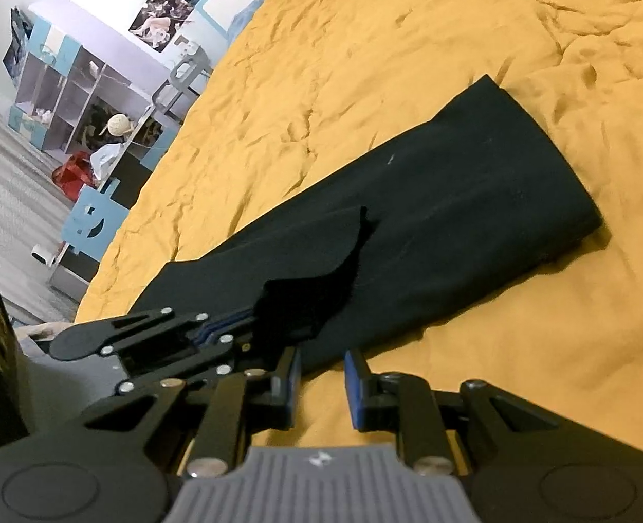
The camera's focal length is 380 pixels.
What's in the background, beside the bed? Shelves with blue and white parts
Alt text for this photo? Robot grippers work on a folded black garment lying on a yellow bedspread, with shelves in the background.
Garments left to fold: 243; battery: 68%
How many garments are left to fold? There are 243 garments left to fold.
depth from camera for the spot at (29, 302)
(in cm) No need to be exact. I'd estimate 199 cm.
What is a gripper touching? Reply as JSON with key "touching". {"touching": "black fabric"}
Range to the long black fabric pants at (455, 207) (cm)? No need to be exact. The long black fabric pants at (455, 207) sits about 20 cm away.
